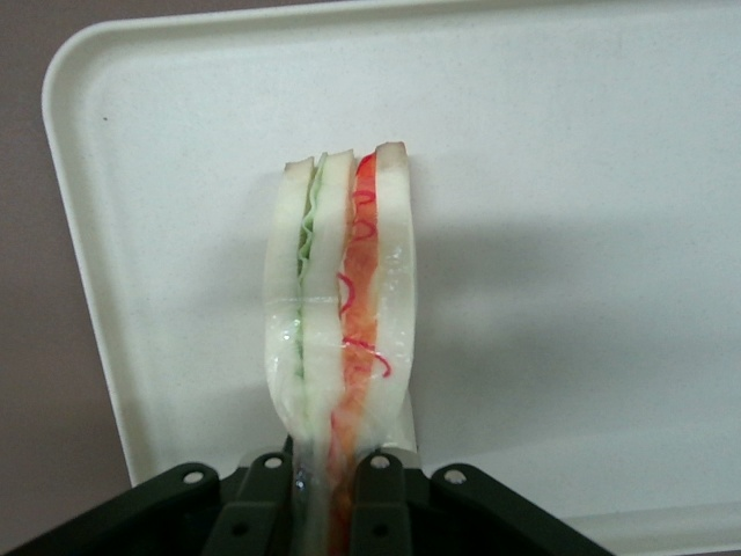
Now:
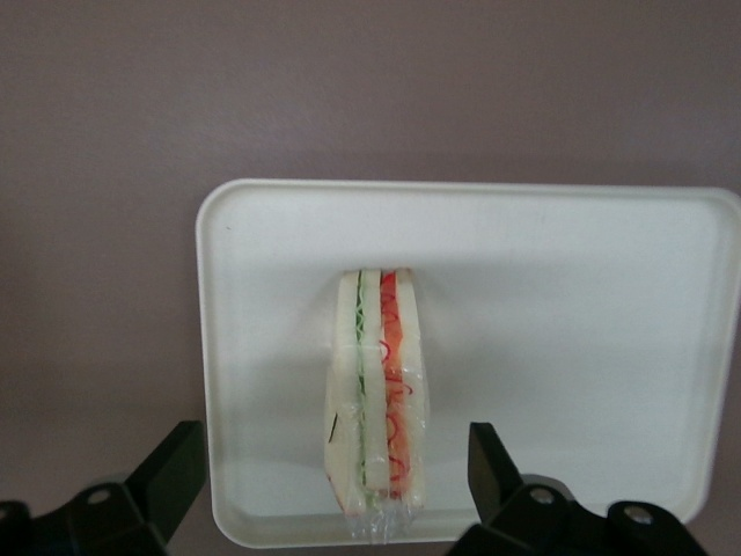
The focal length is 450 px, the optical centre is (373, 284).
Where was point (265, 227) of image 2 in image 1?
[163, 111]
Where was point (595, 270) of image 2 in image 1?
[713, 129]
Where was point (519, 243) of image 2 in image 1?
[580, 96]
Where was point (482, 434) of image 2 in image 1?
on the gripper
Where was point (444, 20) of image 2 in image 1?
out of view
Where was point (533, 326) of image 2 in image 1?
[611, 233]
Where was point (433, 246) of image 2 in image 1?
[437, 114]
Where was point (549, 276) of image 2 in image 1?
[634, 147]
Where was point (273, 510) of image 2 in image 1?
hidden
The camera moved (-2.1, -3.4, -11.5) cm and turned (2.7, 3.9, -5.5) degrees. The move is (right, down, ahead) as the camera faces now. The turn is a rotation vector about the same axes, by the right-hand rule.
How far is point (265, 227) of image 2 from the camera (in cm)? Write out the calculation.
Match in image 1: (163, 111)
Lens distortion: small
Corrected for the turn = (163, 111) rotated by (-2.7, -3.9, 5.5) degrees = (146, 109)
Disparity in x = 146 − 265 = -119 px
Pixels from centre = 146 − 373 = -227 px
Depth = (focal length × move right − pixels from centre × move ahead) / disparity = (450 × (-2.1) − (-227) × (-11.5)) / (-119) = (-945 − 2610.5) / (-119) = -3555.5 / (-119) = 29.9 cm
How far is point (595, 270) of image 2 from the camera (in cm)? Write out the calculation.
Match in image 1: (713, 129)
Lens distortion: small
Corrected for the turn = (713, 129) rotated by (-2.7, -3.9, 5.5) degrees = (675, 189)
Disparity in y = 189 − 270 = -81 px
Pixels from centre = 189 − 284 = -95 px
Depth = (focal length × move down − pixels from centre × move ahead) / disparity = (450 × (-3.4) − (-95) × (-11.5)) / (-81) = (-1530 − 1092.5) / (-81) = -2622.5 / (-81) = 32.4 cm
